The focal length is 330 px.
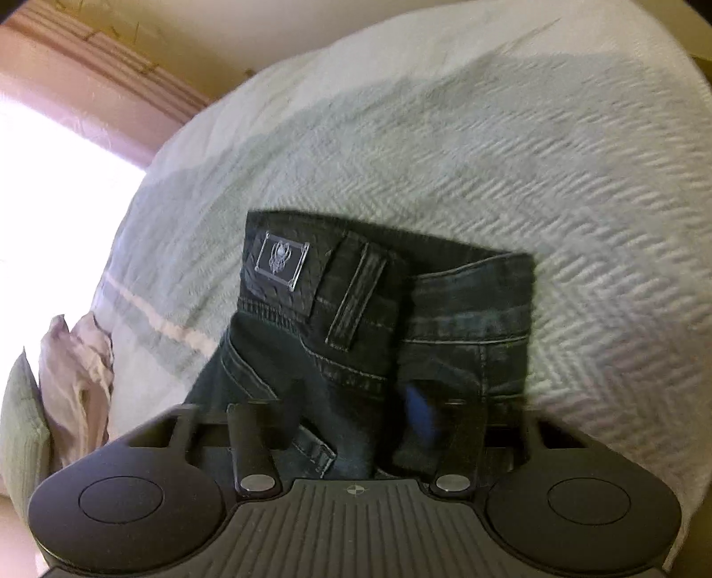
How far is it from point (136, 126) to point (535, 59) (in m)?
1.900

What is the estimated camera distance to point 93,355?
1.852ft

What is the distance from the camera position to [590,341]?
0.355ft

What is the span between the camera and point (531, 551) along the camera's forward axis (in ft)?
0.112

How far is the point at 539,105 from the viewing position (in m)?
0.142

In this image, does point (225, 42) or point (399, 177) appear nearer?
point (399, 177)

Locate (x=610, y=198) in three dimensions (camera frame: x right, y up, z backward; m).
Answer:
(0.120, 0.048, -0.106)

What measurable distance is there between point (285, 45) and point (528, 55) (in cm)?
139.3

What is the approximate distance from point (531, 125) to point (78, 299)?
76.08 inches

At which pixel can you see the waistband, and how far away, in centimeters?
[387,284], 16.5 centimeters

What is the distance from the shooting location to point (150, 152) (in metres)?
1.410

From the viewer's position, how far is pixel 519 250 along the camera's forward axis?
0.452ft

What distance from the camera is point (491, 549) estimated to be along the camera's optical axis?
3.7 cm

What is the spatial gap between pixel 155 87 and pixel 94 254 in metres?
0.986

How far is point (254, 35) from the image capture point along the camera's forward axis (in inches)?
39.66

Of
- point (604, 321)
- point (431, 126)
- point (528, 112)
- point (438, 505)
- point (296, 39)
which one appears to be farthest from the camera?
point (296, 39)

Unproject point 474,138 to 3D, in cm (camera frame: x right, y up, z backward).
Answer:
(7.9, 10.4, -17.2)

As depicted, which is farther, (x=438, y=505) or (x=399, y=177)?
(x=399, y=177)
